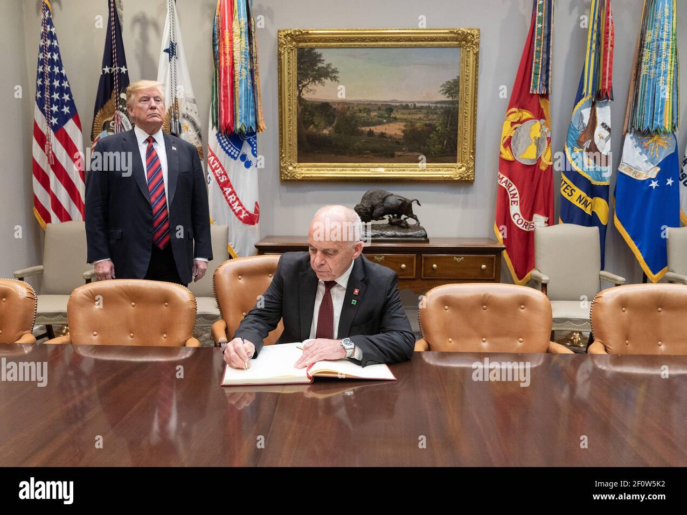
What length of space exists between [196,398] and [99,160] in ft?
6.28

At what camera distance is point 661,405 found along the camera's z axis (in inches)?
60.2

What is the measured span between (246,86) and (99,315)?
9.22 ft

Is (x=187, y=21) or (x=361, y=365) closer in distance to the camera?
(x=361, y=365)

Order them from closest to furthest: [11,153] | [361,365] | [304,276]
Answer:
[361,365] < [304,276] < [11,153]

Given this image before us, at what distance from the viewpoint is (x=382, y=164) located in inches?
200

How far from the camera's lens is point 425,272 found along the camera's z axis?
15.0ft

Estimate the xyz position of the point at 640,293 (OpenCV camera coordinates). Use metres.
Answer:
(1.26, 0.15, 2.30)

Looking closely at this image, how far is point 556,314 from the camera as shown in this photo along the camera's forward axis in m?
3.90

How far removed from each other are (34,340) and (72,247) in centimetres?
235

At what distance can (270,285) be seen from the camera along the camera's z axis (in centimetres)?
217

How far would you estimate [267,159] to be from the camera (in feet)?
16.8

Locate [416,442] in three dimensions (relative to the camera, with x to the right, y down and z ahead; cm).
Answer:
(17, 44, 129)

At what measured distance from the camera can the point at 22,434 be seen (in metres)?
1.32

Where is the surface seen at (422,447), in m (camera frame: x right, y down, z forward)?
(0.19, 0.45, 1.27)

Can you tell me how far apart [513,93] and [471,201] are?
102cm

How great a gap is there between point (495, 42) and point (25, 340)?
440 centimetres

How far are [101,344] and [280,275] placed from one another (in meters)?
0.80

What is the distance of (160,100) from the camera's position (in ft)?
9.83

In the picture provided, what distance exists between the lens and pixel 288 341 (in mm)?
2160

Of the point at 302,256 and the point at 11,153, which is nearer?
the point at 302,256

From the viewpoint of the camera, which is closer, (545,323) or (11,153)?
(545,323)
